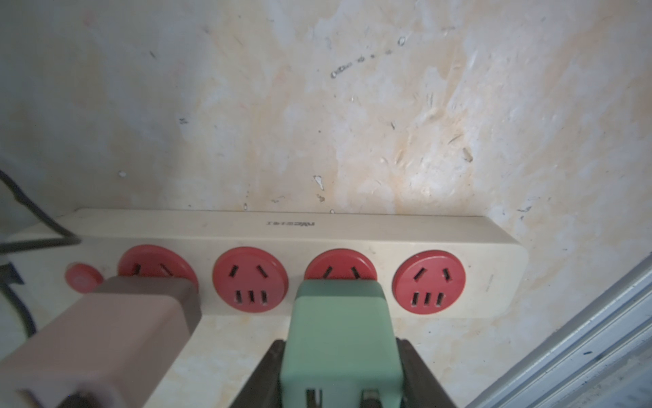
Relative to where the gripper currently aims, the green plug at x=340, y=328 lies 0.2 cm right and 1.7 cm up.
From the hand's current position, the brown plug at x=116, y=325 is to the left.
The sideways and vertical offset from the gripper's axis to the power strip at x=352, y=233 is 0.9 cm right and 3.2 cm up.
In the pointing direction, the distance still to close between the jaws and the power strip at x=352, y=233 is 3.2 cm.
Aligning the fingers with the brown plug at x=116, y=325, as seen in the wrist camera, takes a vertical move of 1.5 cm up.
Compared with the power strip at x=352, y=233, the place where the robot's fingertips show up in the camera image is lower.
